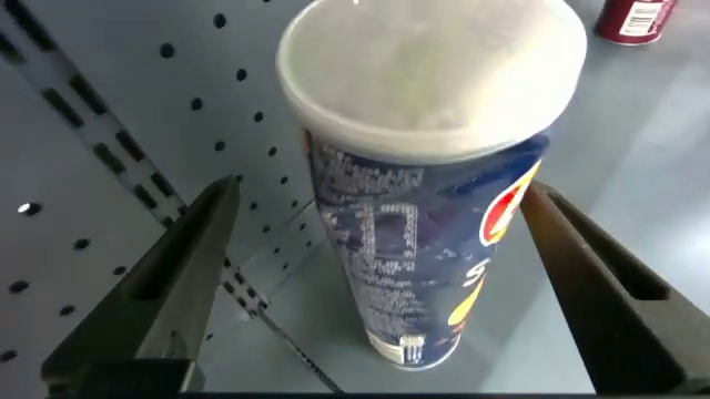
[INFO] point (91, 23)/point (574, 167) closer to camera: point (91, 23)
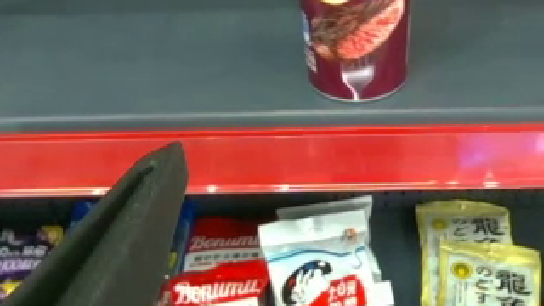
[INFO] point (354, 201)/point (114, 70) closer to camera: point (114, 70)
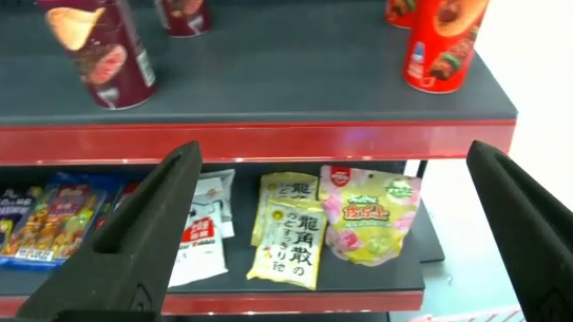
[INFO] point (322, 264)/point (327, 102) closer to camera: point (327, 102)
